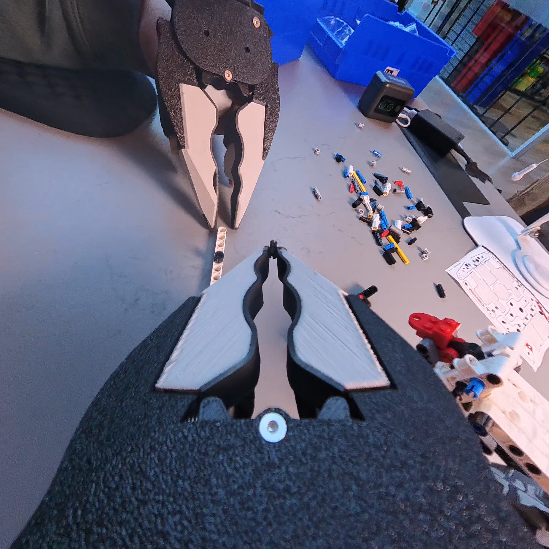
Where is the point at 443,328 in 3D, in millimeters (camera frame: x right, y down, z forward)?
(95, 30, 133)

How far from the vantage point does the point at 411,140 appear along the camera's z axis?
1.535 feet

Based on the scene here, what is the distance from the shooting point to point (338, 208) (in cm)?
29.1

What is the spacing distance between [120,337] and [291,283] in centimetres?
12.4

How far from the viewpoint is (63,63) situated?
22.6cm

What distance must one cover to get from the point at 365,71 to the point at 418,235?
0.419 metres

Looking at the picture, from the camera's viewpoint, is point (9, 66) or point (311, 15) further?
point (311, 15)

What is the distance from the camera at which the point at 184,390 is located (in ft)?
0.208

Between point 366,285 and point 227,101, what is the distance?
207mm

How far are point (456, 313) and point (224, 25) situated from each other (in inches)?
13.17

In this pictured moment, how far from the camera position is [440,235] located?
332mm

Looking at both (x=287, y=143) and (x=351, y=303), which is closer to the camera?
(x=351, y=303)

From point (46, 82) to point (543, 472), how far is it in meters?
0.427

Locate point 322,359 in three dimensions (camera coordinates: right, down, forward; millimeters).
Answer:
(14, 25, 71)

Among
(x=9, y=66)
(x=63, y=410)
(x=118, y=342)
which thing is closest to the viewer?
(x=63, y=410)

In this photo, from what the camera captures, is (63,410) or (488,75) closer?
(63,410)

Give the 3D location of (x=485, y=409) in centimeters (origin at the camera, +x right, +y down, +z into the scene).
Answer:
(10.4, 6.6, 11.7)

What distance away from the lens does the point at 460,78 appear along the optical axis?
3.724m

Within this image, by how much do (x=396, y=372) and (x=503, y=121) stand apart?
5216 mm

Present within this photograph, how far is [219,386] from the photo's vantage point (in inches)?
2.55

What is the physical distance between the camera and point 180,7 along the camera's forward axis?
150 millimetres

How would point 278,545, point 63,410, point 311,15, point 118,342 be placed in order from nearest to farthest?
point 278,545, point 63,410, point 118,342, point 311,15

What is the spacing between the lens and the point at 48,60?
220 mm
